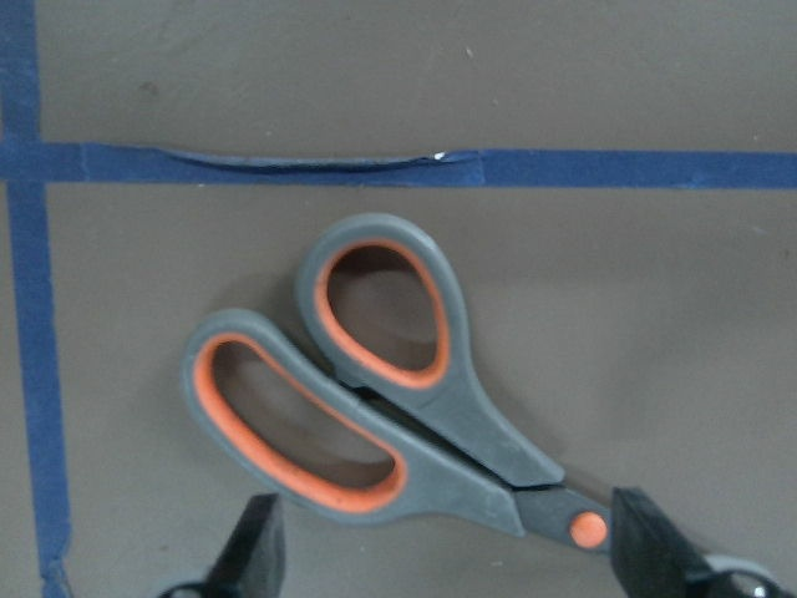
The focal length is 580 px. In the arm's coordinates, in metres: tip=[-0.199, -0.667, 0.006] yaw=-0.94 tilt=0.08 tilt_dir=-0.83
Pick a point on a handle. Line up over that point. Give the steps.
Handle: at (427, 480)
Where the gripper would land: (444, 508)
Error right in the picture ~ -0.004 m
Error up in the picture ~ 0.009 m
Picture right, in the arm's axes = (cos(yaw), sin(yaw)) = (cos(-0.94), sin(-0.94)) = (0.590, -0.808)
Picture up, in the arm's axes = (-sin(yaw), cos(yaw)) = (0.808, 0.590)
Move = error right * picture right + error up * picture up = -0.004 * (0.590, -0.808) + 0.009 * (0.808, 0.590) = (0.005, 0.009) m
New position = tip + move = (-0.199, -0.667) + (0.005, 0.009) = (-0.194, -0.658) m
Distance to move = sqrt(0.005**2 + 0.009**2) = 0.010 m
Lined up to begin with (within 0.02 m)? 0.010 < 0.02, so yes
